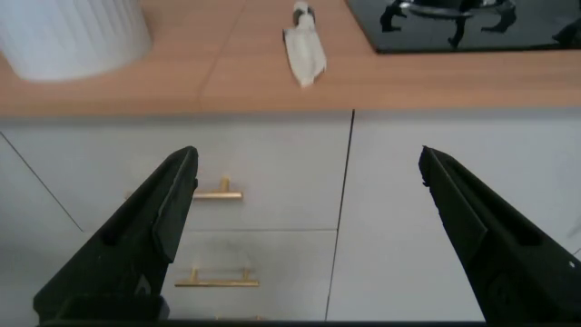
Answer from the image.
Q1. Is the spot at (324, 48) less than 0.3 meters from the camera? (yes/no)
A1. no

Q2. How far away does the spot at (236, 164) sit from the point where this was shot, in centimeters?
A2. 37.5 centimeters

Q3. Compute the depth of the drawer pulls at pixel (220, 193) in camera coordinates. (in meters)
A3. 0.375 meters

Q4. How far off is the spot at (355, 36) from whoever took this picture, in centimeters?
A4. 41.6 centimeters

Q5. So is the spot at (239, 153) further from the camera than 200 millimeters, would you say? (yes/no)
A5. yes

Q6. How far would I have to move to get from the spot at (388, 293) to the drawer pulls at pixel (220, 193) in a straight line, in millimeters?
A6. 514 millimeters

